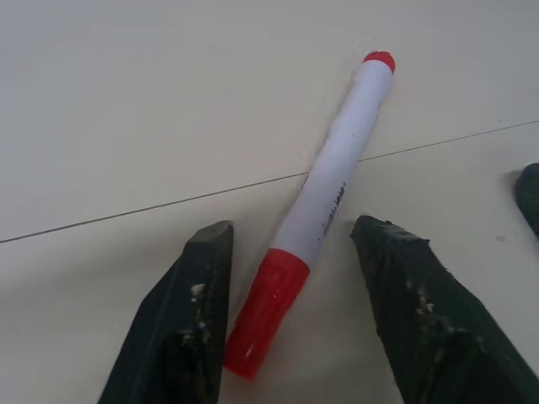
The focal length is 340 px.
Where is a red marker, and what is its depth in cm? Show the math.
Location: (333, 198)
Edges: (293, 204), (330, 223)
Size in pixels = √((330 − 293)² + (223 − 204)²) = 42 px
Physical size ≈ 1.3 cm
Distance = focal length × physical size / size in pixels = 340 × 1.3 / 42 = 10.5 cm
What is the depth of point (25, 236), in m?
0.102
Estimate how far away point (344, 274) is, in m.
0.103
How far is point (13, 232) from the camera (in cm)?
10.2
